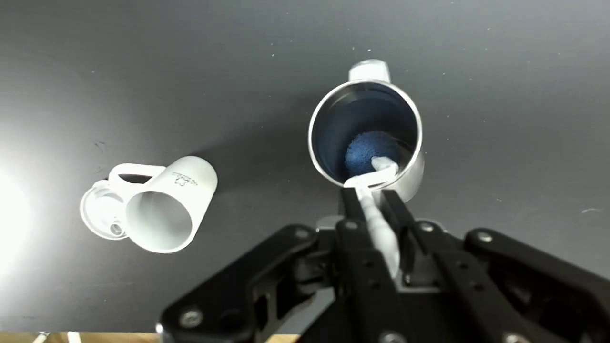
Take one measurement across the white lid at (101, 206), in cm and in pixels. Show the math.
Actual span ≈ 9.1 cm
Opposite edges: (100, 180), (104, 237)
Apparent span = √((104 - 100)² + (237 - 180)²) = 57 px
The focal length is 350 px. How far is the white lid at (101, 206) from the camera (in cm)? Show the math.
Depth = focal length · actual span / apparent span = 350 · 9.1 / 57 = 55.9 cm
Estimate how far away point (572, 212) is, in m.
0.52
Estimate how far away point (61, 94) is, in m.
0.47
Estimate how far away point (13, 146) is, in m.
0.50
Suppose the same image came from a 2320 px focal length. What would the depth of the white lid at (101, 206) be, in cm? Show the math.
Depth = focal length · actual span / apparent span = 2320 · 9.1 / 57 = 370.4 cm
